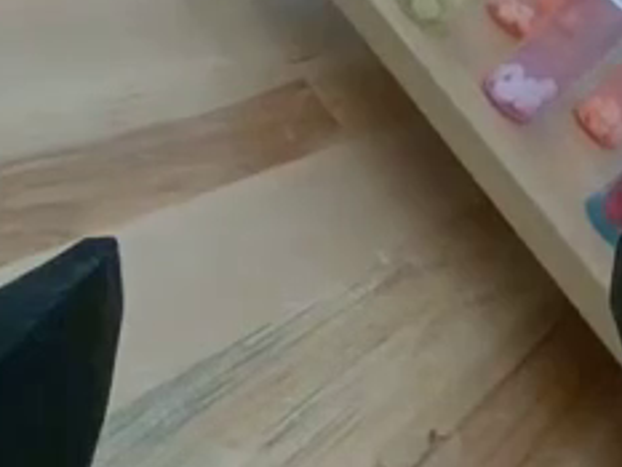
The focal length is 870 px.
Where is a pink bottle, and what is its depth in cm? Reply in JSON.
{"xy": [615, 6], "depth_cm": 26.9}
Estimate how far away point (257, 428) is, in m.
0.22
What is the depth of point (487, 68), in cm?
31.2
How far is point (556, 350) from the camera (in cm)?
30.4
